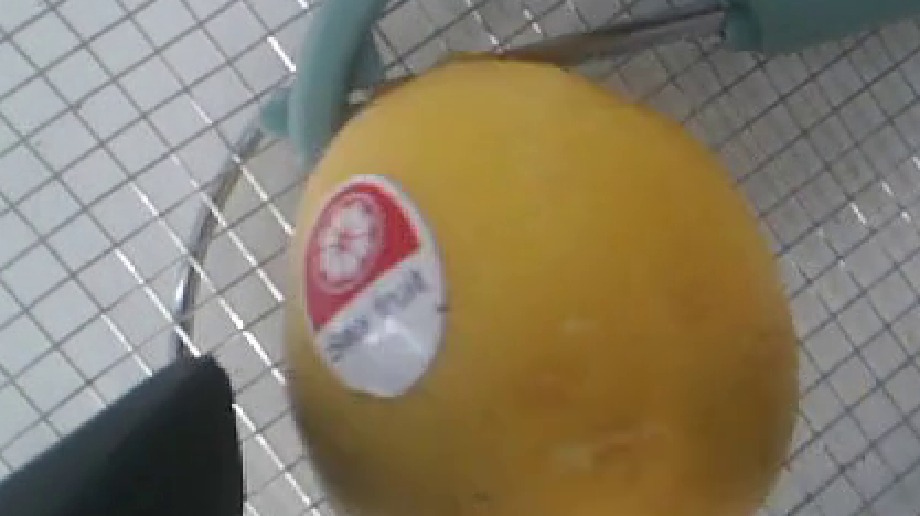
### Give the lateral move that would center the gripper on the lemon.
0.004m to the left

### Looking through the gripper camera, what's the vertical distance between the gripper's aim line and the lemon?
0.019m up

